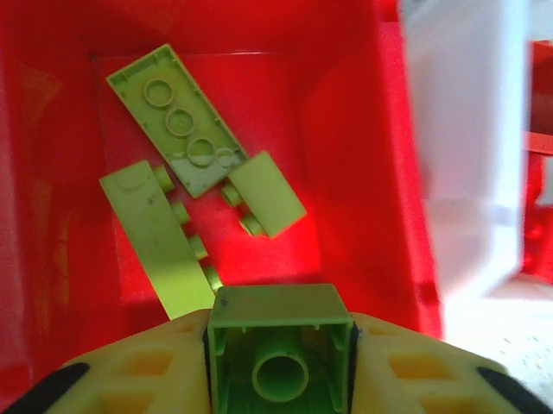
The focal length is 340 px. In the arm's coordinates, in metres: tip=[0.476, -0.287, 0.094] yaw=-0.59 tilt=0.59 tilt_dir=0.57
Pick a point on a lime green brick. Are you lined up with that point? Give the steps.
Lime green brick: at (276, 323)
Spot straight below the gripper: (281, 329)
Offset right in the image ≈ -0.006 m
Offset up in the image ≈ 0.007 m
Image right, in the arm's axes = (cos(yaw), sin(yaw)) = (cos(-0.59), sin(-0.59)) = (0.831, -0.556)
Image up, in the arm's axes = (-sin(yaw), cos(yaw)) = (0.556, 0.831)
Move = offset right * image right + offset up * image up = -0.006 * (0.831, -0.556) + 0.007 * (0.556, 0.831) = (-0.001, 0.009) m
Goal = tip + move = (0.476, -0.287) + (-0.001, 0.009) = (0.475, -0.278) m
Distance to move = sqrt((-0.001)^2 + 0.009^2) = 0.009 m
Lined up (within 0.02 m)? 0.009 < 0.02, so yes
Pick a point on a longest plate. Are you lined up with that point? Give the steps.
Longest plate: at (183, 131)
Spot straight below the gripper: (281, 329)
Offset right in the image ≈ -0.030 m
Offset up in the image ≈ 0.071 m
Image right, in the arm's axes = (cos(yaw), sin(yaw)) = (cos(-0.59), sin(-0.59)) = (0.831, -0.556)
Image up, in the arm's axes = (-sin(yaw), cos(yaw)) = (0.556, 0.831)
Move = offset right * image right + offset up * image up = -0.030 * (0.831, -0.556) + 0.071 * (0.556, 0.831) = (0.015, 0.076) m
Goal = tip + move = (0.476, -0.287) + (0.015, 0.076) = (0.491, -0.211) m
Distance to move = sqrt(0.015^2 + 0.076^2) = 0.077 m
Lined up (within 0.02 m)? 0.077 >= 0.02, so no
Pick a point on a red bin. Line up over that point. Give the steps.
Red bin: at (371, 172)
Spot straight below the gripper: (281, 329)
Offset right in the image ≈ 0.035 m
Offset up in the image ≈ 0.048 m
Image right, in the arm's axes = (cos(yaw), sin(yaw)) = (cos(-0.59), sin(-0.59)) = (0.831, -0.556)
Image up, in the arm's axes = (-sin(yaw), cos(yaw)) = (0.556, 0.831)
Move = offset right * image right + offset up * image up = 0.035 * (0.831, -0.556) + 0.048 * (0.556, 0.831) = (0.056, 0.020) m
Goal = tip + move = (0.476, -0.287) + (0.056, 0.020) = (0.532, -0.267) m
Distance to move = sqrt(0.056^2 + 0.020^2) = 0.059 m
Lined up before the move (within 0.02 m)? 0.059 >= 0.02, so no
